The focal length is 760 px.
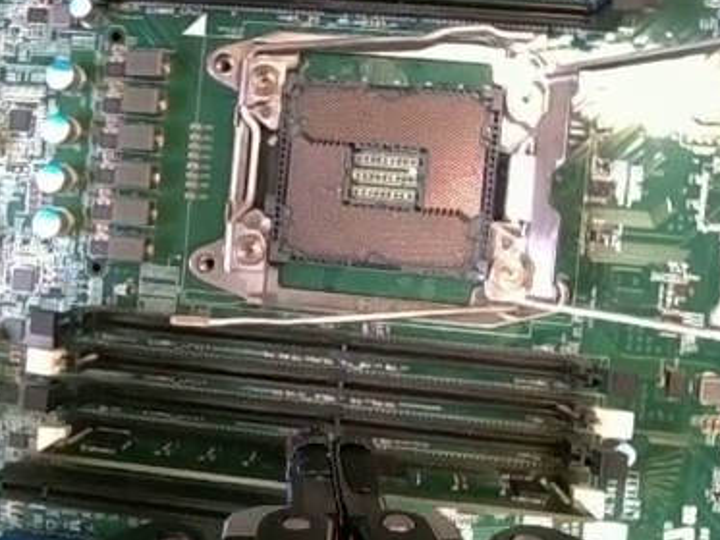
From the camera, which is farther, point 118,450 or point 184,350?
point 184,350

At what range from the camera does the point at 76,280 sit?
211mm

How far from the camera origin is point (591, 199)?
210mm

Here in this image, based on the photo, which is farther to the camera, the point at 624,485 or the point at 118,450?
the point at 624,485

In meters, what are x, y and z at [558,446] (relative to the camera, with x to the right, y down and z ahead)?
(0.052, 0.046, 0.208)

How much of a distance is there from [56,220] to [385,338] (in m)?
0.096

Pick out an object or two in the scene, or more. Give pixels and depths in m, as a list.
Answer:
- motherboard [471,139]: 0.208 m

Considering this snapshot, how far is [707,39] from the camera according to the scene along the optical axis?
20.8cm

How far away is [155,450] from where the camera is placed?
195 millimetres

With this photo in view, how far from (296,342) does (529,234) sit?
6.8 cm

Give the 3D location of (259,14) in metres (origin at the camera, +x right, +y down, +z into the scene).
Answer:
(-0.028, -0.072, 0.208)

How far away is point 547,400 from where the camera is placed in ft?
0.679

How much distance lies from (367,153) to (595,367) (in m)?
0.081

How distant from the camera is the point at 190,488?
0.211 m

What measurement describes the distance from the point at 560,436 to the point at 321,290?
74mm

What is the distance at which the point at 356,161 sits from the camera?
0.686ft

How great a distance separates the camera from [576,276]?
21.0 centimetres
